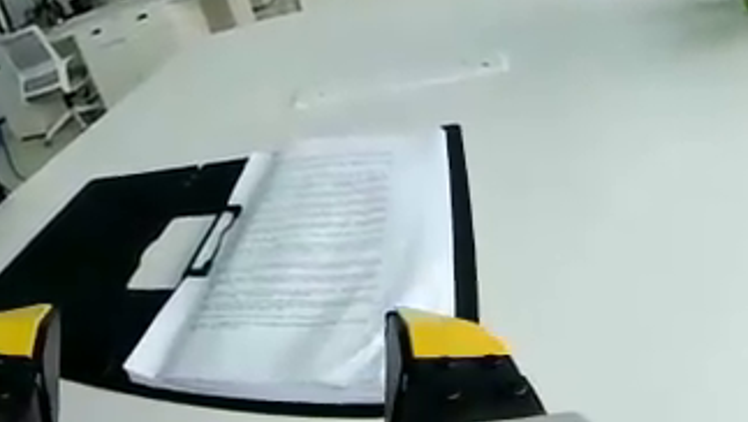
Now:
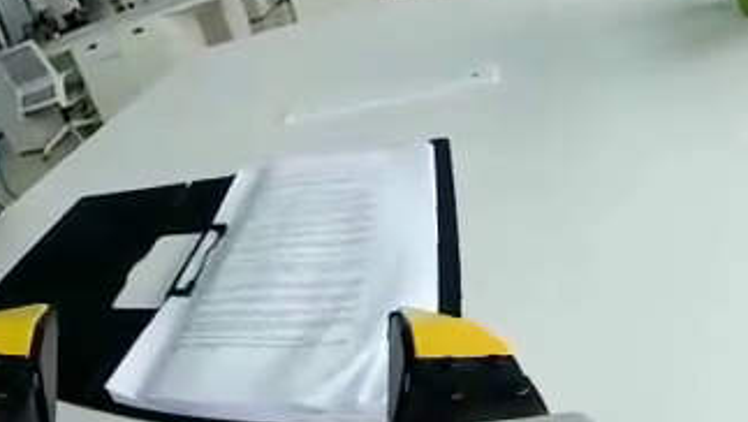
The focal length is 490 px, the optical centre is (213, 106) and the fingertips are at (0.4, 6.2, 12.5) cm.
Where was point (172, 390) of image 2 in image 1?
[190, 369]
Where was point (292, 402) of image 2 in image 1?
[313, 379]
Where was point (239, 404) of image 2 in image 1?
[259, 382]
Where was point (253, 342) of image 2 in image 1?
[272, 320]
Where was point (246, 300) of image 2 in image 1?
[264, 280]
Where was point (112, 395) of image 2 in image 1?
[130, 375]
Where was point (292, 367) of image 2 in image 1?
[312, 345]
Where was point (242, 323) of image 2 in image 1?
[260, 302]
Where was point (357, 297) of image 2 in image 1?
[375, 277]
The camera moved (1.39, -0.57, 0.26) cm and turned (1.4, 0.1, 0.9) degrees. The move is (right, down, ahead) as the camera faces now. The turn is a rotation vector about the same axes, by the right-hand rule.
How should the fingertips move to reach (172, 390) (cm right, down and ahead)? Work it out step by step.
Same point in image 1: (190, 369)
Lens distortion: too large to triangulate
Depth by eye ≈ 27.6 cm
Right of the camera ≈ -2.6 cm
Down from the camera ≈ 18.2 cm
From the fingertips = (right, down, depth) - fingertips = (-2.6, 18.2, 27.6) - (0.4, 6.2, 12.5) = (-3.0, 12.0, 15.1) cm
Between the fingers? no
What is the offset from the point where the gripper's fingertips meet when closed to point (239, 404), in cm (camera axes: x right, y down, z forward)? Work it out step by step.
Same point in image 1: (259, 382)
Lens distortion: too large to triangulate
Depth by eye ≈ 24.7 cm
Right of the camera ≈ 1.5 cm
Down from the camera ≈ 17.3 cm
From the fingertips = (right, down, depth) - fingertips = (1.5, 17.3, 24.7) - (0.4, 6.2, 12.5) = (1.1, 11.1, 12.2) cm
Between the fingers? no
